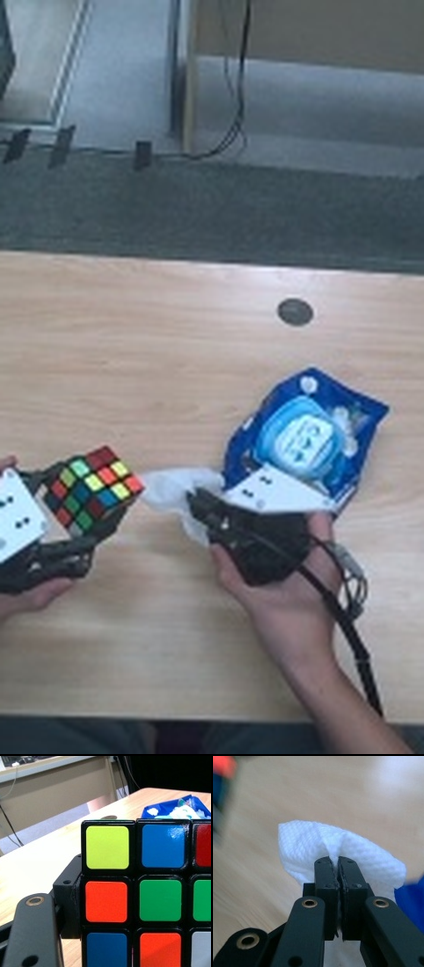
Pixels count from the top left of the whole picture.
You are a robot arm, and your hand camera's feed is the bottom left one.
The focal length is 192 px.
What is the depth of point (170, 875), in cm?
7.3
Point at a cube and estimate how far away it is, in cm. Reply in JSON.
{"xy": [161, 897], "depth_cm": 7.2}
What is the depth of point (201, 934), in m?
0.070
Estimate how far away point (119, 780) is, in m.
1.943
